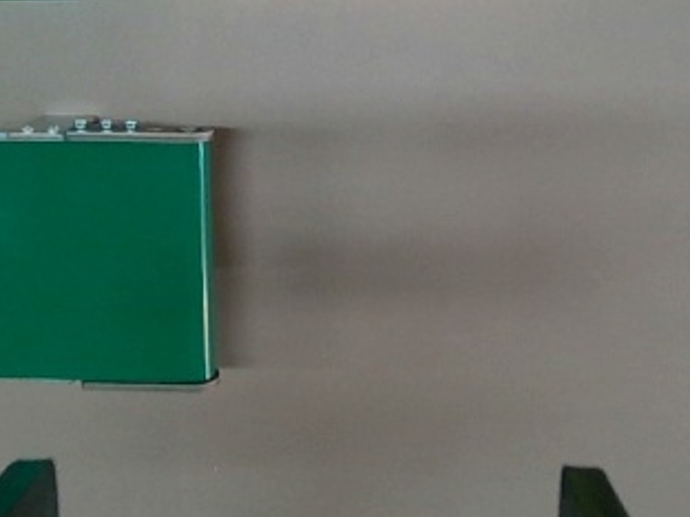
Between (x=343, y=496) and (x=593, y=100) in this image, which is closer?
(x=593, y=100)

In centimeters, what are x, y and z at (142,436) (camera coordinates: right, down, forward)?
(-14.2, 12.4, 62.3)

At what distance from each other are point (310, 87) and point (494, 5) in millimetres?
126

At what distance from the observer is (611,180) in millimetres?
552

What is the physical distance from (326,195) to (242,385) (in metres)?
0.149

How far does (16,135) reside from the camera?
1.608 ft

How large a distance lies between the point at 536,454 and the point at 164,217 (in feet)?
1.025

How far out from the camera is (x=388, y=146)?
0.550 meters

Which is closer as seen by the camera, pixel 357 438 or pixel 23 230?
pixel 23 230

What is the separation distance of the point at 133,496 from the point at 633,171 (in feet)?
1.373

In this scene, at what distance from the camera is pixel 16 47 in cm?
53.8

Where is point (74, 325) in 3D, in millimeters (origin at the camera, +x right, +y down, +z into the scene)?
(-162, 39, 522)

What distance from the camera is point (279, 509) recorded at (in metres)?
0.639

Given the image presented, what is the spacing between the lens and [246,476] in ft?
2.069

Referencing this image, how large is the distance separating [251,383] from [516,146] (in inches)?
9.59

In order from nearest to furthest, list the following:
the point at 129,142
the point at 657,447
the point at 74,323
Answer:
1. the point at 129,142
2. the point at 74,323
3. the point at 657,447

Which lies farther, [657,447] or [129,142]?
[657,447]

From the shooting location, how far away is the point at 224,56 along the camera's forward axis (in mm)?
535

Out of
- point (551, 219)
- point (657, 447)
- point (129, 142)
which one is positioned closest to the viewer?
point (129, 142)

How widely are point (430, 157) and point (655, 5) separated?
17.1cm

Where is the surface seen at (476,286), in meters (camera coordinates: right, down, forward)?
(0.089, 0.018, 0.579)

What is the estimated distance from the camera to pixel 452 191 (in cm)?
55.8

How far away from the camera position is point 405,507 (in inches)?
25.00
